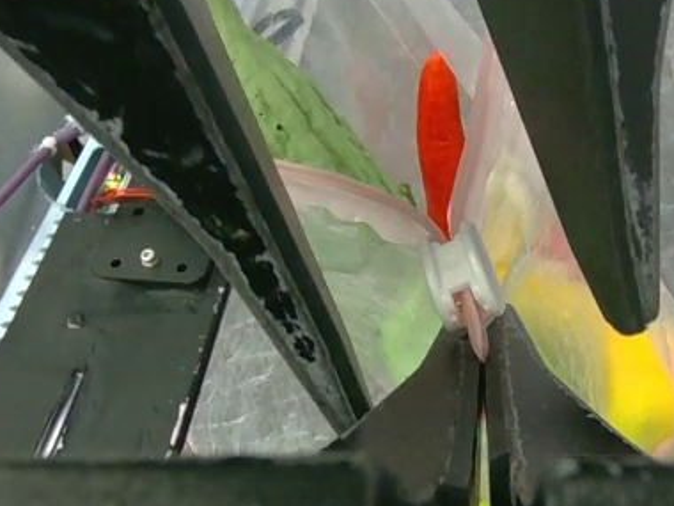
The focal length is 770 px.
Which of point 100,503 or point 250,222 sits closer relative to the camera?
point 100,503

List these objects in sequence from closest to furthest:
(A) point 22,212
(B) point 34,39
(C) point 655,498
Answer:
(C) point 655,498 < (B) point 34,39 < (A) point 22,212

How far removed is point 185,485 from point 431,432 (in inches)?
2.08

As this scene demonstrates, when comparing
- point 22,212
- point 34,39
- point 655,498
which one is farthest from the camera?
point 22,212

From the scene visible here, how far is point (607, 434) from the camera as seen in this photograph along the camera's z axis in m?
0.080

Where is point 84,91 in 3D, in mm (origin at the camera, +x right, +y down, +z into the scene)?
(-22, -15, 75)

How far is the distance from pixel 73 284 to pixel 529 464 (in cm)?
45.2

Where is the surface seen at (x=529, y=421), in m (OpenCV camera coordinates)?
(0.022, 0.019, 0.085)

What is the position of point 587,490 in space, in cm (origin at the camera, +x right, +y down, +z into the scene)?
(1.1, 1.0, 3.2)

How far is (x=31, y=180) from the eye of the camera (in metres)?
0.554

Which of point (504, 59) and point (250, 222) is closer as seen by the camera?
point (250, 222)

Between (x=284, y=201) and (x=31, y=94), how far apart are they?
1.850 ft

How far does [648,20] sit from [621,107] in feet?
0.035

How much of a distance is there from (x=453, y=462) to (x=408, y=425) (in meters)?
0.012

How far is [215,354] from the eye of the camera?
17.94 inches

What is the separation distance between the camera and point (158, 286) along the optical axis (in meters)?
0.483

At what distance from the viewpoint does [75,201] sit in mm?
538

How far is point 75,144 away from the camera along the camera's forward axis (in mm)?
570

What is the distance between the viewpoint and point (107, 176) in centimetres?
55.3

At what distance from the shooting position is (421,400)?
0.095 metres

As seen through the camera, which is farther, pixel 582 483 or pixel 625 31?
pixel 625 31

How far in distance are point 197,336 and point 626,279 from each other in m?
0.384

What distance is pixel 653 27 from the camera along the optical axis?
82 mm
